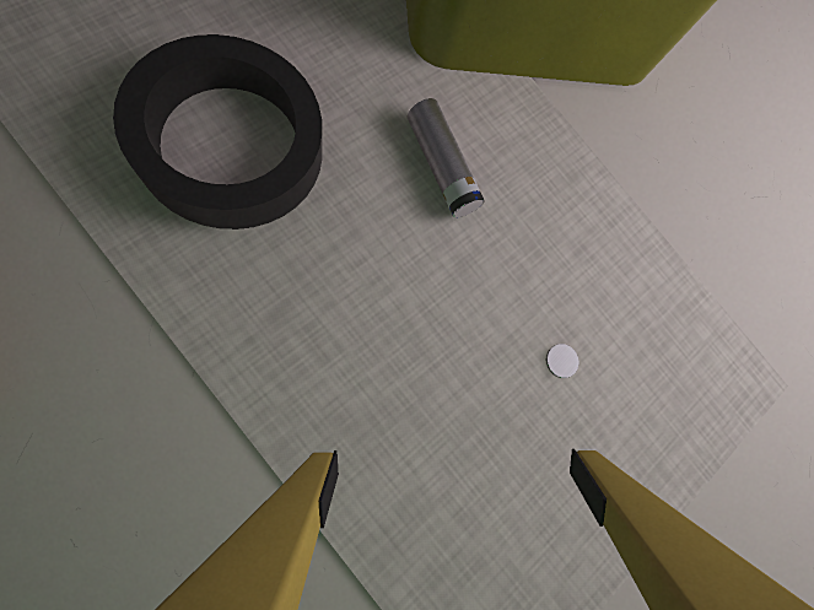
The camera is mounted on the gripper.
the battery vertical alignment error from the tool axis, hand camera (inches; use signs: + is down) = -3.6
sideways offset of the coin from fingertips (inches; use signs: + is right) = 3.2
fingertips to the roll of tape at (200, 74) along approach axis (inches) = 7.0
